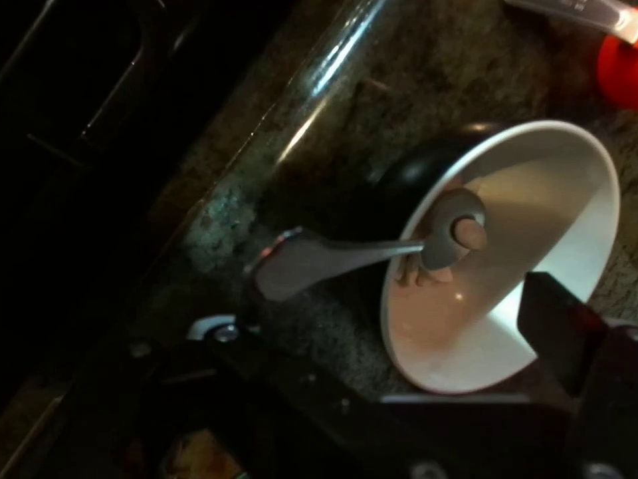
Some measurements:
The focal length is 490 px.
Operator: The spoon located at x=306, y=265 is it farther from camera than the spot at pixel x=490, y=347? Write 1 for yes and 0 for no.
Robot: 0
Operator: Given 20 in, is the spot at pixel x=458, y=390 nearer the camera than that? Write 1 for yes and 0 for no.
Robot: 1
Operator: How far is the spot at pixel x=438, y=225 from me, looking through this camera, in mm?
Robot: 221 mm
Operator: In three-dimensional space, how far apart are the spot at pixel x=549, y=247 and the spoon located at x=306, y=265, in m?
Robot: 0.16 m
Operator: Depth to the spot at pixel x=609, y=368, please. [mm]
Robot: 100 mm
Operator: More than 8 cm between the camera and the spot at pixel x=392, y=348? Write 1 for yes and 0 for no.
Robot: 1
